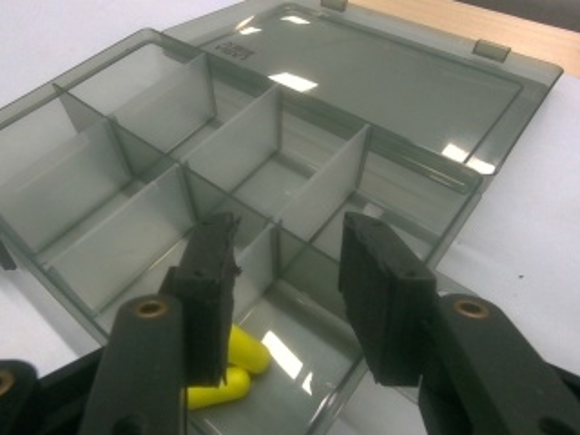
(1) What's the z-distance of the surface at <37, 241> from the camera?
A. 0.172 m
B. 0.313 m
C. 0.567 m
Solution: A. 0.172 m
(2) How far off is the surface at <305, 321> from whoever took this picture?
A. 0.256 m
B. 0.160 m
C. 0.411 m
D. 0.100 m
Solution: B. 0.160 m
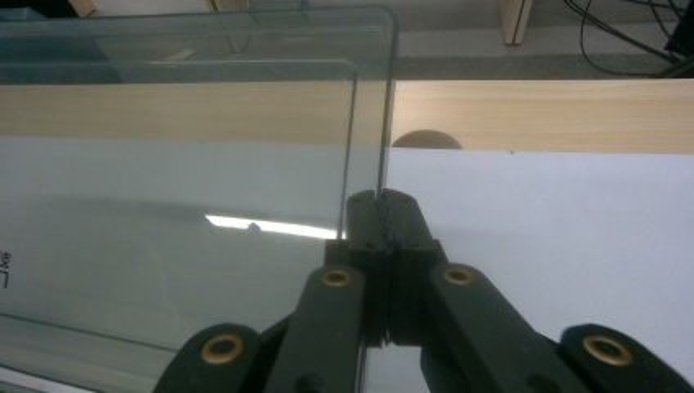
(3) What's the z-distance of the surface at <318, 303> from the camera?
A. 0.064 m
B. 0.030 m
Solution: A. 0.064 m
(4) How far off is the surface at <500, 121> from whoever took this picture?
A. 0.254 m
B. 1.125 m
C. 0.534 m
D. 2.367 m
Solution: A. 0.254 m
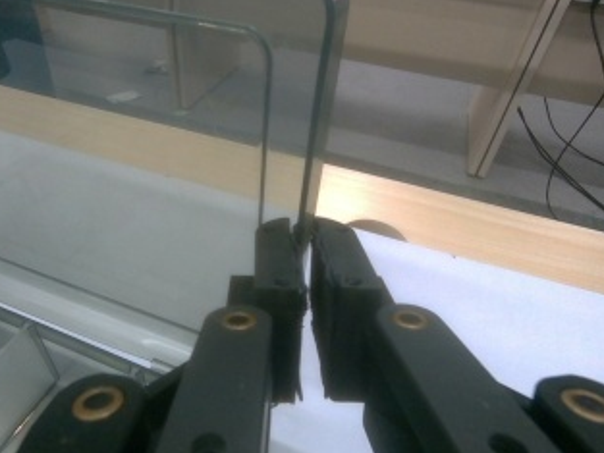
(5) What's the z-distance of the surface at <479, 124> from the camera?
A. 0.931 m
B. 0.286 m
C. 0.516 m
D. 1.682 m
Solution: D. 1.682 m
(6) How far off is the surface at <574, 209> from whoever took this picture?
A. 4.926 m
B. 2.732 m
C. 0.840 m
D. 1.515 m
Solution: D. 1.515 m
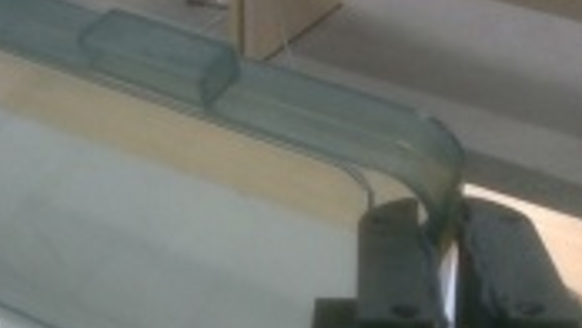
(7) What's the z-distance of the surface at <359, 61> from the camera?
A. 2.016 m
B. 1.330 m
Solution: A. 2.016 m
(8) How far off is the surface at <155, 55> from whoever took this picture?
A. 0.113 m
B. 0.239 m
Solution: A. 0.113 m
